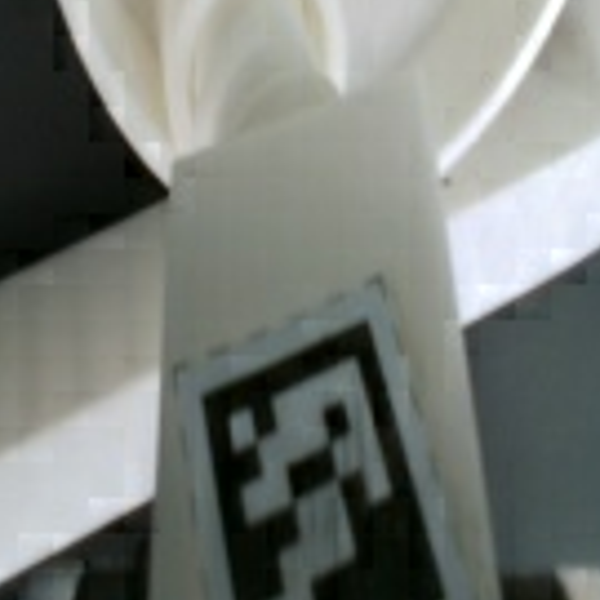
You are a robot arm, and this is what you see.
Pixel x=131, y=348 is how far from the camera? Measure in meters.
0.140 meters.

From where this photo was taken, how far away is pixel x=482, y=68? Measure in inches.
5.5 inches.

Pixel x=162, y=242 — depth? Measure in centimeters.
15.1 centimeters.

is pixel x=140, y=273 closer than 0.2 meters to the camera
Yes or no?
Yes.

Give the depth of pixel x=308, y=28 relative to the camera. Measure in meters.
0.111 meters.

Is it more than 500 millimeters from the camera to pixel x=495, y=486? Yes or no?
No.

